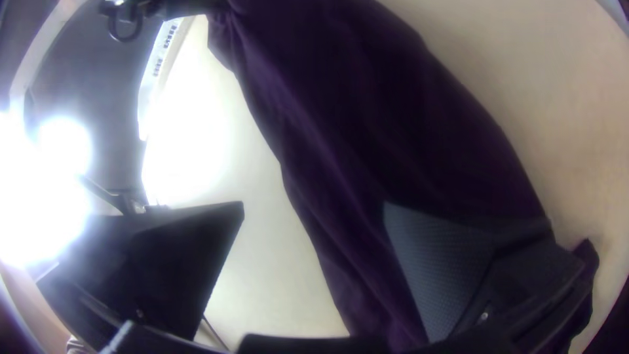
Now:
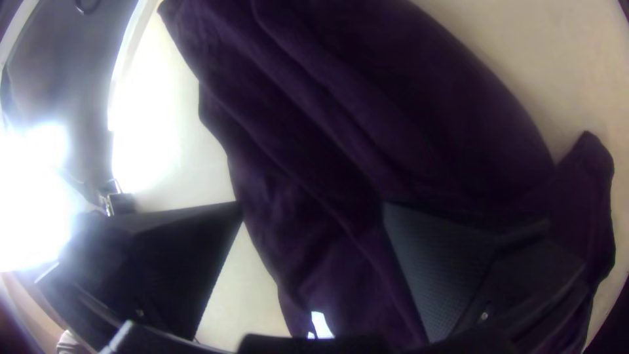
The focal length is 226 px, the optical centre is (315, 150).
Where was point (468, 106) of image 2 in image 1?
[495, 183]
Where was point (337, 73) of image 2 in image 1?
[407, 152]
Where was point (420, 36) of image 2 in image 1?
[469, 124]
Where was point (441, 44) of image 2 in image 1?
[483, 133]
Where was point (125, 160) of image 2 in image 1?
[161, 172]
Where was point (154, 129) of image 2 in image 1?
[202, 152]
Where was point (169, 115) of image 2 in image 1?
[221, 143]
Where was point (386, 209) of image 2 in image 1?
on the gripper
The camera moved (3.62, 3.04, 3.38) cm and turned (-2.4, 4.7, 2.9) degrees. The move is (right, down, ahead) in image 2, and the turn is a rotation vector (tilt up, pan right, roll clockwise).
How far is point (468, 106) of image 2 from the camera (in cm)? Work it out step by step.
Match in image 1: (495, 183)
Lens distortion: too large to triangulate
Estimated depth ~ 8.4 cm
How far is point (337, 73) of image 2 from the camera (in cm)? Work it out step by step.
Match in image 1: (407, 152)
Lens distortion: small
Corrected for the turn = (407, 152) rotated by (2.4, -4.7, -2.9) degrees = (386, 139)
Parallax in y = 139 - 73 = 66 px
Pixels from centre = 139 - 150 = -11 px
Depth = (focal length * move down - pixels from centre * move ahead) / parallax = (226 * 3.04 - (-11) * 3.38) / 66 = (687.04 - (-37.18)) / 66 = 724.22 / 66 = 11.0 cm
